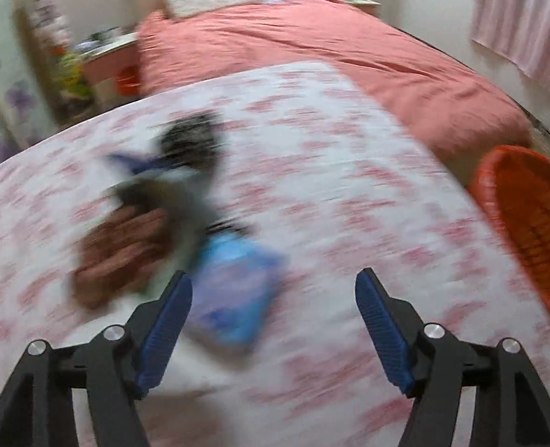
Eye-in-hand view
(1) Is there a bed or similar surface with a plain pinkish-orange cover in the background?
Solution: Yes, a surface with a plain pinkish-orange cover is visible in the background.
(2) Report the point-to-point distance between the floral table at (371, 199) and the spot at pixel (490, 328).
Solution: 16.2 cm.
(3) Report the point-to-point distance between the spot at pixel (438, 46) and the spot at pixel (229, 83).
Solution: 289.2 cm.
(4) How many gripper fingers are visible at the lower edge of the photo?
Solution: Two gripper fingers are visible.
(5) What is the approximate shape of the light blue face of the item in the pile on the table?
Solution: Roughly rectangular.
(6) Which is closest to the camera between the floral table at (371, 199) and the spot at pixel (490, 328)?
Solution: The spot at pixel (490, 328).
